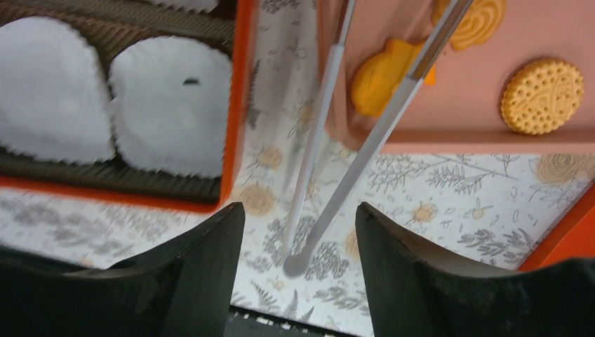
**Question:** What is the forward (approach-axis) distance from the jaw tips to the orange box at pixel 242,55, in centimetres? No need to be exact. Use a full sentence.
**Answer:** In the gripper's forward direction, the gap from the tips to the orange box at pixel 242,55 measures 6 cm.

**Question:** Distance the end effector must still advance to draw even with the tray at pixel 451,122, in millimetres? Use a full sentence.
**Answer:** Measured along the approach axis, the fingertips are short of the tray at pixel 451,122 by 81 mm.

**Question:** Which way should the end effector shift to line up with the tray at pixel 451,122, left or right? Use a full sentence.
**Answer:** To center on the tray at pixel 451,122, the arm must translate right.

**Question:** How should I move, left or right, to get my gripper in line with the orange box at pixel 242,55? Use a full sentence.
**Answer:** The orange box at pixel 242,55 lies to the gripper's left.

